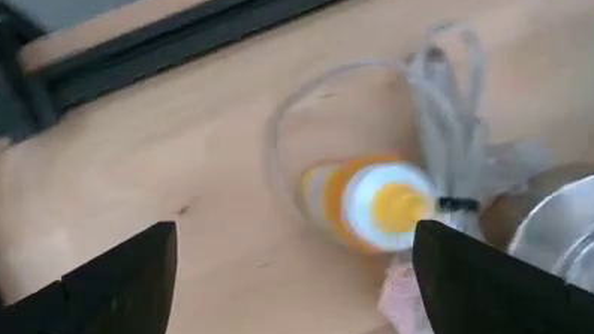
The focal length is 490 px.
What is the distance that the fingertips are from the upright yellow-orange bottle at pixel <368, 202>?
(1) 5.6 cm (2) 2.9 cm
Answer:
(1) 5.6 cm
